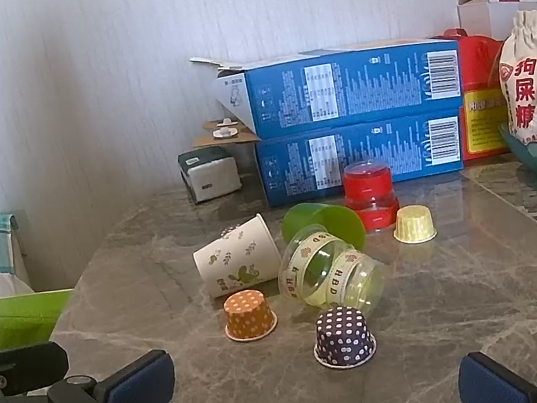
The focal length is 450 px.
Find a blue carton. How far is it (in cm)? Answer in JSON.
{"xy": [304, 166], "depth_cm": 65.4}
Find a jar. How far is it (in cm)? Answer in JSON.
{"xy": [321, 272], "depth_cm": 38.6}
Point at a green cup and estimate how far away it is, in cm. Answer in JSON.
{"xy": [341, 220], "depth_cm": 45.9}
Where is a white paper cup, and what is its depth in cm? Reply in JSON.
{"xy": [244, 258], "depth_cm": 44.6}
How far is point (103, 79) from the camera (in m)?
0.776
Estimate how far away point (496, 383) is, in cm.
10.7
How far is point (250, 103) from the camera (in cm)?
59.4
